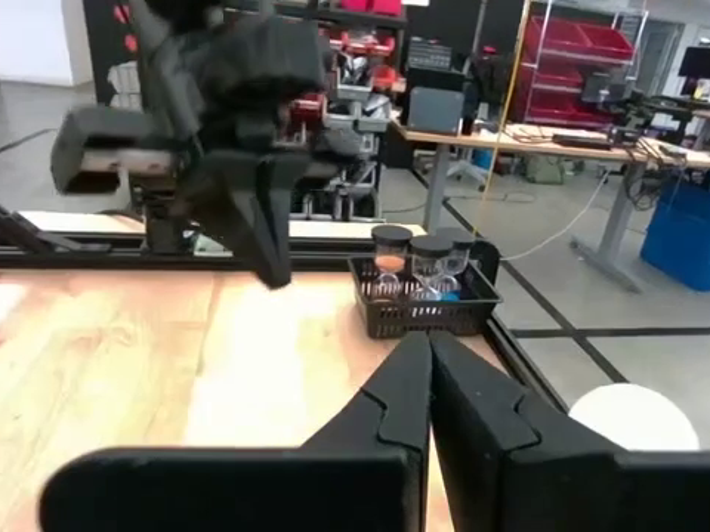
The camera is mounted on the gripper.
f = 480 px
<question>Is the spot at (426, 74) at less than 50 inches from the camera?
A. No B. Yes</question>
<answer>A.</answer>
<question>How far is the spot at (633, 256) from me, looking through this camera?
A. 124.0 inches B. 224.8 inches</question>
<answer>A.</answer>
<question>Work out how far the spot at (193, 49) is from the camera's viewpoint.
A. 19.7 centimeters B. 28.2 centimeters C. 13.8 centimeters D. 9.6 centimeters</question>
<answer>B.</answer>
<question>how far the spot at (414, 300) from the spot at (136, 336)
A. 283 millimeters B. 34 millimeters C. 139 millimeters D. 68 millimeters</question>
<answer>A.</answer>
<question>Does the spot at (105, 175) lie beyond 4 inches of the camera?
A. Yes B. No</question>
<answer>A.</answer>
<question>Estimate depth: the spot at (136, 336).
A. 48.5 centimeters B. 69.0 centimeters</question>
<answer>A.</answer>
